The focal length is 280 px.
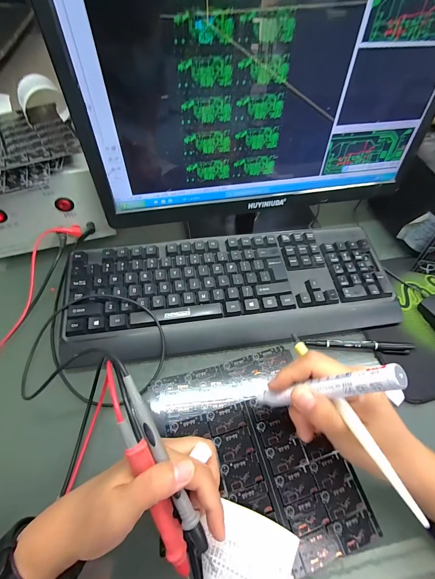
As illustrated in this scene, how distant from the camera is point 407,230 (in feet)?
1.433

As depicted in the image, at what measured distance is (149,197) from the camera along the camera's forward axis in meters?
0.359

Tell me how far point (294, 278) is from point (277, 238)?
0.069 metres

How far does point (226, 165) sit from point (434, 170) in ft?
0.972

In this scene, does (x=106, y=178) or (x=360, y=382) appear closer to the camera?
(x=360, y=382)

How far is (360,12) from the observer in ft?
0.886

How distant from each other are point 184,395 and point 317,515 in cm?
16.3

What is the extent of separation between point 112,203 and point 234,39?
21.6 cm

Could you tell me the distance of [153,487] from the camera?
0.174 metres

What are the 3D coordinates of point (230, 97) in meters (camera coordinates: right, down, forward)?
(0.015, -0.206, 0.299)

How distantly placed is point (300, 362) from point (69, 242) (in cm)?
37.4

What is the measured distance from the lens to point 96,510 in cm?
18.0

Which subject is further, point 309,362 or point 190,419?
point 190,419

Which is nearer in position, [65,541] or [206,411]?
[65,541]

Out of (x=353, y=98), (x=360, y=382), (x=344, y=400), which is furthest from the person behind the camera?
(x=353, y=98)

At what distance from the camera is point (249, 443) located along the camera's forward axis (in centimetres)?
26.8

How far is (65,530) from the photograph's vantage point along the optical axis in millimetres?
183

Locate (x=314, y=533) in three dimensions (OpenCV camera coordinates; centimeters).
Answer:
(8.5, 21.5, 23.7)

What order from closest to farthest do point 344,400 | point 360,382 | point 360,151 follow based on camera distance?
point 360,382 < point 344,400 < point 360,151

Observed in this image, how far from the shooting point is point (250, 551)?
8.29 inches

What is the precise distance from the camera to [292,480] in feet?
0.839

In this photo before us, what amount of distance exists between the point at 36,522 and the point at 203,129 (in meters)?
0.385

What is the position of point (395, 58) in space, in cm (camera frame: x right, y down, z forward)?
(19.7, -25.4, 30.6)
